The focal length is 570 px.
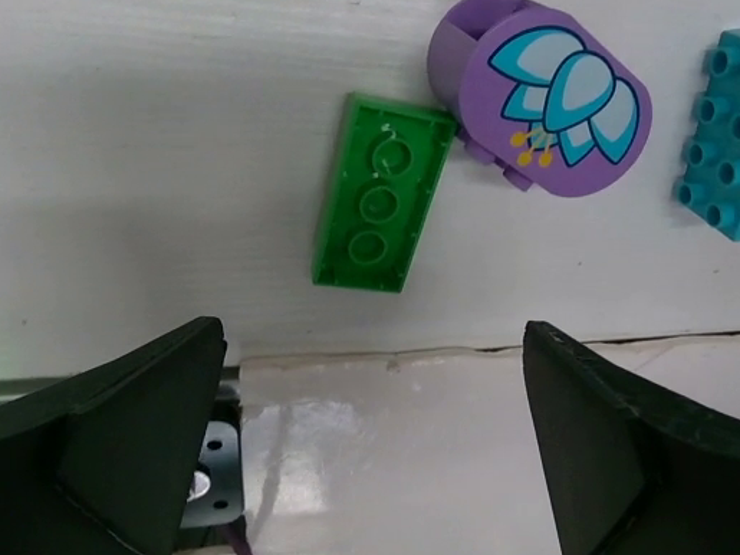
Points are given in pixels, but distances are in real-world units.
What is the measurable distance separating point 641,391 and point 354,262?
11.6 centimetres

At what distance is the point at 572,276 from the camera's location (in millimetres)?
226

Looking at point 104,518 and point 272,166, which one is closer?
point 104,518

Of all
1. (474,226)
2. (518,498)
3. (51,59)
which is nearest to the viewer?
(51,59)

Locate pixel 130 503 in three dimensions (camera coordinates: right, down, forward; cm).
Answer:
(-4.3, 4.0, 10.2)

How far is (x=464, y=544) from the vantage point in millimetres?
325

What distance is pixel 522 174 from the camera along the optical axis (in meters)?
0.160

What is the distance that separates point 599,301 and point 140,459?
0.194 metres

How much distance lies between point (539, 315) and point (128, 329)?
0.160m

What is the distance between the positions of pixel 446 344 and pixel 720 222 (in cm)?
11.1

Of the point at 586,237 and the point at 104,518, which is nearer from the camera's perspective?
the point at 104,518

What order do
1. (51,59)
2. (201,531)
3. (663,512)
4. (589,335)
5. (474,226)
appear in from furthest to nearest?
(201,531)
(589,335)
(474,226)
(51,59)
(663,512)

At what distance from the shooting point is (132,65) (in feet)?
0.507

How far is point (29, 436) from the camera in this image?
0.075 metres

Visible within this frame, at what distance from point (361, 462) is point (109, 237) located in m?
0.150

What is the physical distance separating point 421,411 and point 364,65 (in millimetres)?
150

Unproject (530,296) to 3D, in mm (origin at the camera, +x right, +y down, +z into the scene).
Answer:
(66, 8, 228)

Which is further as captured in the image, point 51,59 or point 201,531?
point 201,531

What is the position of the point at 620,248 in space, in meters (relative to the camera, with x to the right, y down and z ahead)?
(0.100, -0.012, 0.222)

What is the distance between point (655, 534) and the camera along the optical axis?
0.073 meters

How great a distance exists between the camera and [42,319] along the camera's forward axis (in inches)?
7.65

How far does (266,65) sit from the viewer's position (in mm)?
160

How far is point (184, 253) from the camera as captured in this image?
0.190 metres
